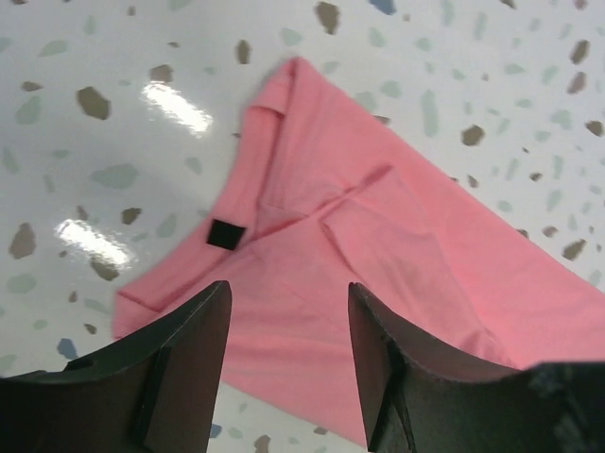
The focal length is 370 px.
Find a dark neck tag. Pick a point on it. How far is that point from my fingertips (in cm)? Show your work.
Where the fingertips would meet: at (288, 290), depth: about 14.8 cm
Dark neck tag: at (227, 235), depth: about 22.8 cm
Forward = object depth - fingertip depth = 22.8 - 14.8 = 8.0 cm
Right of the fingertips: about -4.2 cm
Down from the fingertips: about -2.1 cm
Total distance = sqrt(forward^2 + right^2 + down^2) = sqrt(8.0^2 + (-4.2)^2 + (-2.1)^2) = 9.3 cm
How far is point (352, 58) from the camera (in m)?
0.24
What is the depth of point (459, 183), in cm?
26.9
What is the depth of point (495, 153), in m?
0.27
